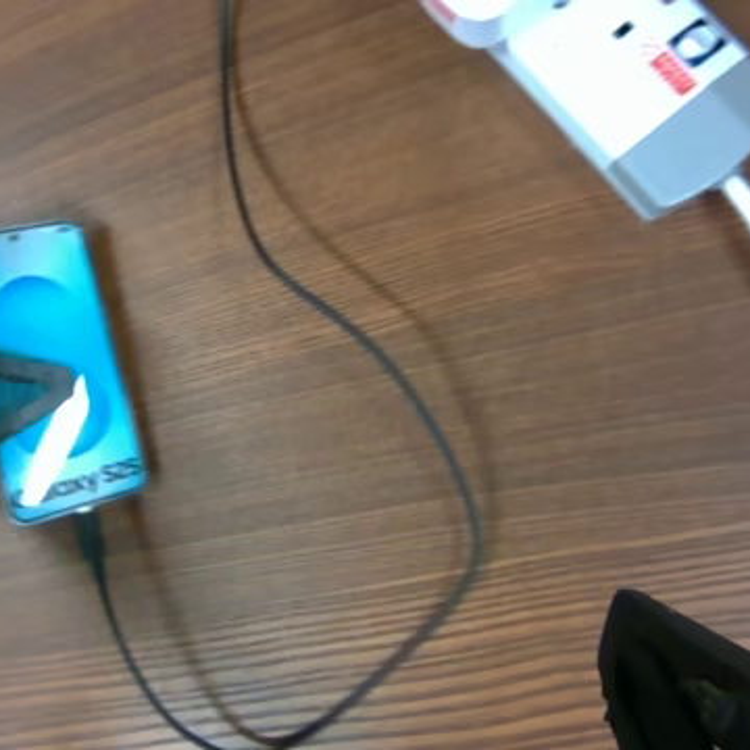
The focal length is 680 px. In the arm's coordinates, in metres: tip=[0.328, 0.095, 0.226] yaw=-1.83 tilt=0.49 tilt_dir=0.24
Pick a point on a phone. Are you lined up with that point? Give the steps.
Phone: at (21, 273)
Spot straight below the gripper: (401, 444)
Gap right in the picture ~ -0.182 m
Gap up in the picture ~ 0.082 m
Picture right, in the arm's axes = (cos(yaw), sin(yaw)) = (cos(-1.83), sin(-1.83)) = (-0.256, -0.967)
Picture up, in the arm's axes = (-sin(yaw), cos(yaw)) = (0.967, -0.256)
Move = gap right * picture right + gap up * picture up = -0.182 * (-0.256, -0.967) + 0.082 * (0.967, -0.256) = (0.126, 0.155) m
Goal = tip + move = (0.328, 0.095) + (0.126, 0.155) = (0.454, 0.250) m
Distance to move = sqrt(0.126**2 + 0.155**2) = 0.200 m
Lined up (within 0.02 m)? 0.200 >= 0.02, so no
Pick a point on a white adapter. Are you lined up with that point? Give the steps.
White adapter: at (646, 82)
Spot straight below the gripper: (401, 444)
Gap right in the picture ~ 0.100 m
Gap up in the picture ~ 0.154 m
Picture right, in the arm's axes = (cos(yaw), sin(yaw)) = (cos(-1.83), sin(-1.83)) = (-0.256, -0.967)
Picture up, in the arm's axes = (-sin(yaw), cos(yaw)) = (0.967, -0.256)
Move = gap right * picture right + gap up * picture up = 0.100 * (-0.256, -0.967) + 0.154 * (0.967, -0.256) = (0.123, -0.136) m
Goal = tip + move = (0.328, 0.095) + (0.123, -0.136) = (0.451, -0.041) m
Distance to move = sqrt(0.123**2 + (-0.136)**2) = 0.183 m
Lined up (within 0.02 m)? 0.183 >= 0.02, so no
